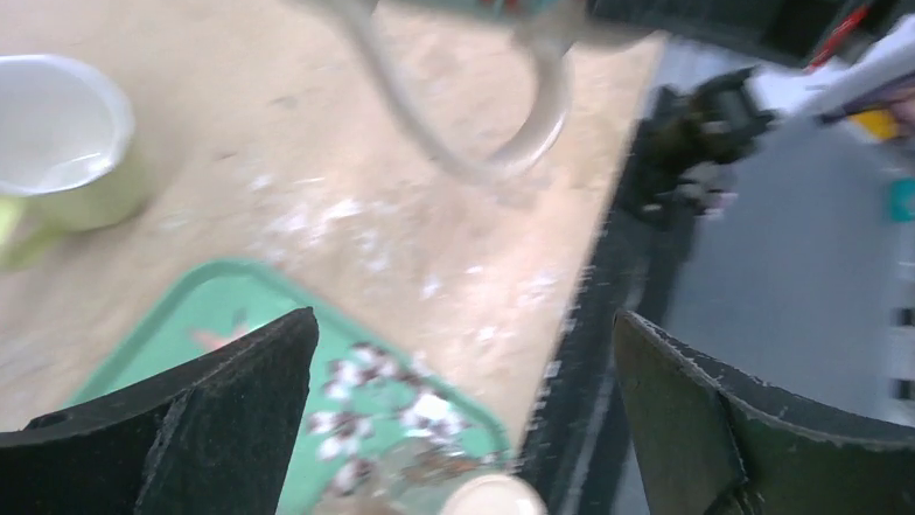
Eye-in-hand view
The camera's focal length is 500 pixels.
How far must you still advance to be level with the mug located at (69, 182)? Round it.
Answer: ~0.12 m.
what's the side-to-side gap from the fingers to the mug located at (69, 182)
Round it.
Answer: Left 0.22 m.
